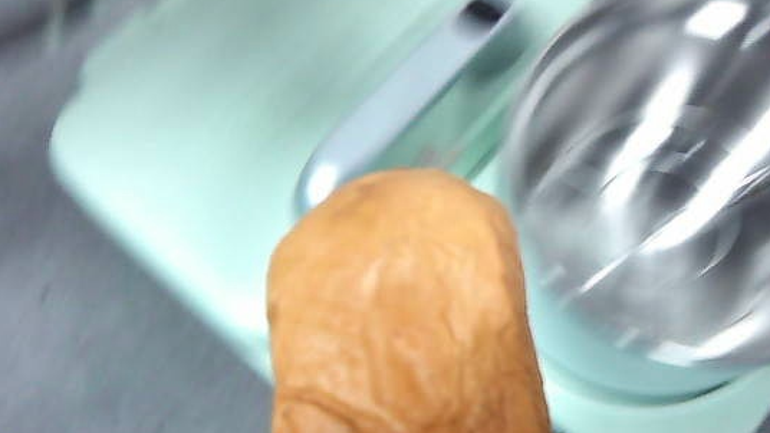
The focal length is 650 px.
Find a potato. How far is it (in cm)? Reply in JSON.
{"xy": [414, 425], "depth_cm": 9.4}
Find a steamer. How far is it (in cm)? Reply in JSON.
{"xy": [698, 199], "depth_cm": 28.8}
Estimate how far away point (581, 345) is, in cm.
25.6
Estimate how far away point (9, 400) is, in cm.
36.1
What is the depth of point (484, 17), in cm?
27.5
